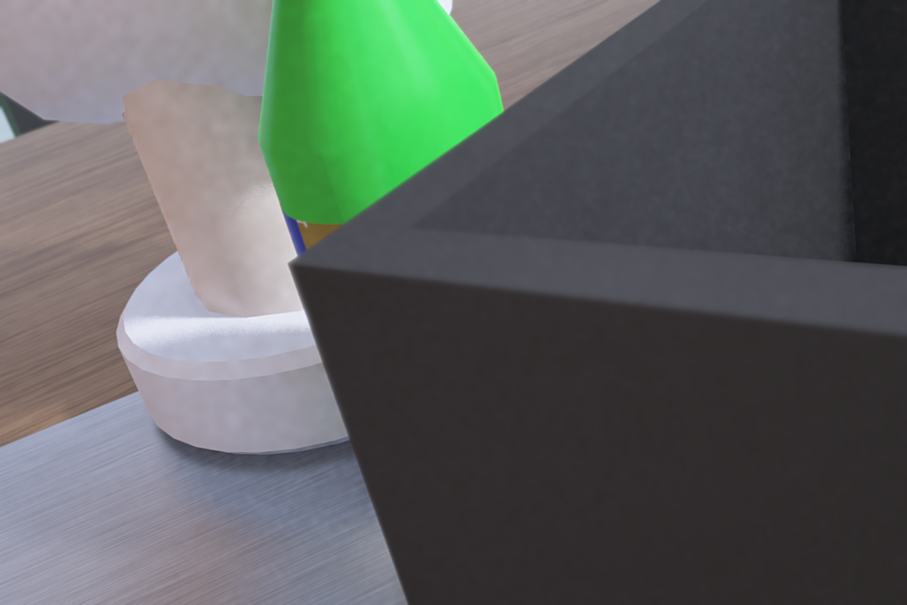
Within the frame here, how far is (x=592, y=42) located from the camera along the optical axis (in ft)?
2.13

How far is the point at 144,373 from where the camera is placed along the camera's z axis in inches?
12.50

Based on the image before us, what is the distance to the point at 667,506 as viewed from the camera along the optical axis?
11.3 centimetres

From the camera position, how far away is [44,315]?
0.46m

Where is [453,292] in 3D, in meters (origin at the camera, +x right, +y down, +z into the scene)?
(0.000, -0.001, 0.115)

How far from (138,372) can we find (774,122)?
20.8cm

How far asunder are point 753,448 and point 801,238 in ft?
0.54

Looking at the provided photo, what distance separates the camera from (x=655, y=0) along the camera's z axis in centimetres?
70.7

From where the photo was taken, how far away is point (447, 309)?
0.12 m

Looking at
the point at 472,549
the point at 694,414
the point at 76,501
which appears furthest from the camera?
the point at 76,501

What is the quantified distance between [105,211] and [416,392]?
1.630 feet

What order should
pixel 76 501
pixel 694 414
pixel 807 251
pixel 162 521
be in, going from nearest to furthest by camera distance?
1. pixel 694 414
2. pixel 807 251
3. pixel 162 521
4. pixel 76 501

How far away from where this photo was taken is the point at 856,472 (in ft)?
0.31

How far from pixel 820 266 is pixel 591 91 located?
0.244 ft

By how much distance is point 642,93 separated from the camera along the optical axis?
17.9cm

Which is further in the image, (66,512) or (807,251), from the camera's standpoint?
(66,512)

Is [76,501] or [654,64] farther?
[76,501]

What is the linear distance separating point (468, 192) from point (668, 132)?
0.06 m

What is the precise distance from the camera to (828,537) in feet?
0.33

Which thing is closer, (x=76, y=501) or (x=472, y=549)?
(x=472, y=549)

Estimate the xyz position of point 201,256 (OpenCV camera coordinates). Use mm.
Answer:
(-80, -15, 319)

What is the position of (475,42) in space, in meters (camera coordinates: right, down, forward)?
(0.016, -0.188, 0.725)
